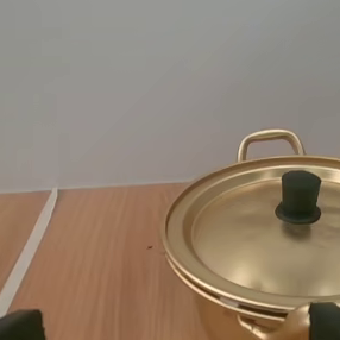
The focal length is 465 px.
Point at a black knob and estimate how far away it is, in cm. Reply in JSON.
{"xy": [297, 194], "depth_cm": 26.9}
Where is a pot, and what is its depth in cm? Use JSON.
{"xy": [252, 244], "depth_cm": 26.5}
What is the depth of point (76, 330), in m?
0.316
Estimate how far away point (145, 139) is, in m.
0.466
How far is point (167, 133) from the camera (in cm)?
46.4
